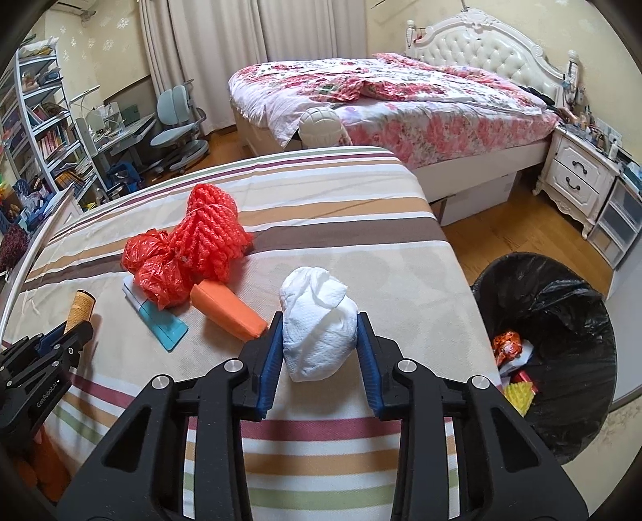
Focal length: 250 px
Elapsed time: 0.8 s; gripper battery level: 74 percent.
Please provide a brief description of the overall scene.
A dark gripper reaches over a striped cover, on which lie a crumpled white item, a bundle of red mesh and plastic, an orange object and a small blue object. To the right stands a bin containing some discarded wrappers. In the background are a bed with floral bedding, a white bedside cabinet, a desk chair and a set of filled shelves.
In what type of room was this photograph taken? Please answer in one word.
Bedroom
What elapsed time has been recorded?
The recorded elapsed time is 0.8 s.
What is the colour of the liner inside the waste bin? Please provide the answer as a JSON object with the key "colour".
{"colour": "black"}
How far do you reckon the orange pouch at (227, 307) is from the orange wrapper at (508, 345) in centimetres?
34.8 cm
